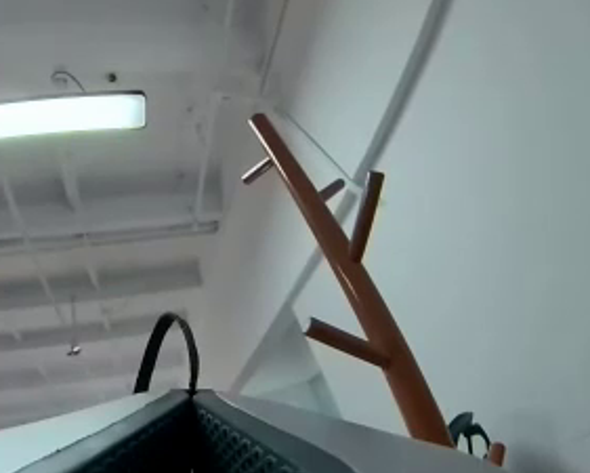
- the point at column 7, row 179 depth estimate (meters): 1.6
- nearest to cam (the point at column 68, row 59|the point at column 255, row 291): point at column 68, row 59
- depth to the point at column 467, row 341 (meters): 1.1
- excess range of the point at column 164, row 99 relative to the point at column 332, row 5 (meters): 0.6
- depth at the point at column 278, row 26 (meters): 1.7
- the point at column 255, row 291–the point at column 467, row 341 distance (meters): 1.7
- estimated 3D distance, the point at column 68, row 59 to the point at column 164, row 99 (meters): 0.7
